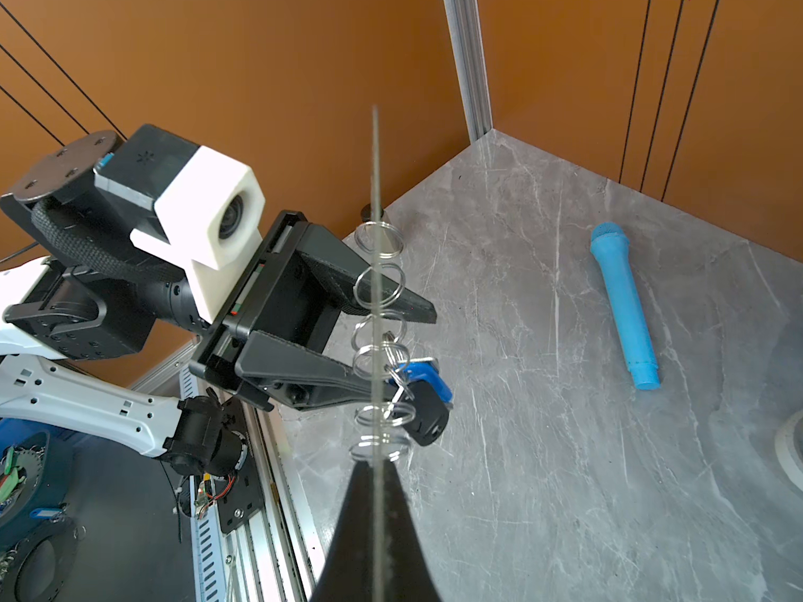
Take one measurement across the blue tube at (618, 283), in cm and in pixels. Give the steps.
True size: about 22.9 cm
Endpoints: (604, 223), (643, 389)
Size in the image = sqrt((643 - 604)^2 + (389 - 223)^2) = 171 px
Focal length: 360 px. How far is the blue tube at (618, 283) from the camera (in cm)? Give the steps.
Distance = focal length * true size / size in the image = 360 * 22.9 / 171 = 48.2 cm
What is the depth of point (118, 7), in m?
0.487
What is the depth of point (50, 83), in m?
0.494
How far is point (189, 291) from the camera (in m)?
0.222
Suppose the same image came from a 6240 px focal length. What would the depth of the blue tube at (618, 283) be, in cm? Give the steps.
Distance = focal length * true size / size in the image = 6240 * 22.9 / 171 = 835.6 cm
